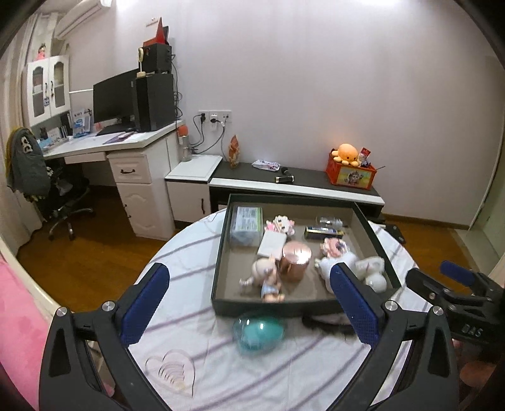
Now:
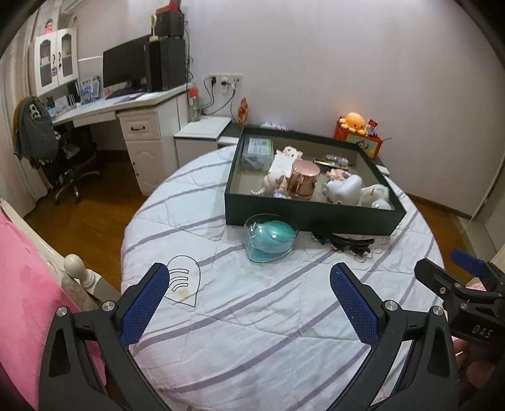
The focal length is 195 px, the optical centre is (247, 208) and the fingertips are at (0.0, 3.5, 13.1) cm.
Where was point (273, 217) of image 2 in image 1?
[262, 314]
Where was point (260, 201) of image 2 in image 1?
[247, 304]
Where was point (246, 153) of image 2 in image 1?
[234, 229]
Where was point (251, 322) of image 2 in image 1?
[243, 408]
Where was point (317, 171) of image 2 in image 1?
[309, 252]
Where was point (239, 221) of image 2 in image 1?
[229, 314]
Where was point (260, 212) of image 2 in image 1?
[249, 311]
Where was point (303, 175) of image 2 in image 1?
[293, 263]
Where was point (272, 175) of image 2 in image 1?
[260, 265]
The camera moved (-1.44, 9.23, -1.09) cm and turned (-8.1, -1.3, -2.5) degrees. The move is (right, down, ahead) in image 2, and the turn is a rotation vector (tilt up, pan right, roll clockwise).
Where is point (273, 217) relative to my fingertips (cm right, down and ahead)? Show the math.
In image 1: (262, 314)
Lens distortion: too large to triangulate
Depth by eye ≈ 25.0 cm
Right of the camera = (x - centre x) · depth / focal length = (273 - 247) · 25.0 / 195 = 3.3 cm
Down from the camera = (y - centre y) · depth / focal length = (217 - 208) · 25.0 / 195 = 1.2 cm
Offset = (right, down, depth) - fingertips = (3.3, 1.2, 25.0) - (0.0, 3.5, 13.1) = (3.3, -2.3, 11.9) cm
If I closed now, would that point be between the fingertips? no
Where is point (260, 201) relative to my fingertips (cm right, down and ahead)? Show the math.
In image 1: (247, 304)
Lens distortion: too large to triangulate
Depth by eye ≈ 23.6 cm
Right of the camera = (x - centre x) · depth / focal length = (260 - 247) · 23.6 / 195 = 1.6 cm
Down from the camera = (y - centre y) · depth / focal length = (201 - 208) · 23.6 / 195 = -0.8 cm
Offset = (right, down, depth) - fingertips = (1.6, -0.8, 23.6) - (0.0, 3.5, 13.1) = (1.6, -4.3, 10.5) cm
If I closed now, would that point be between the fingertips? no
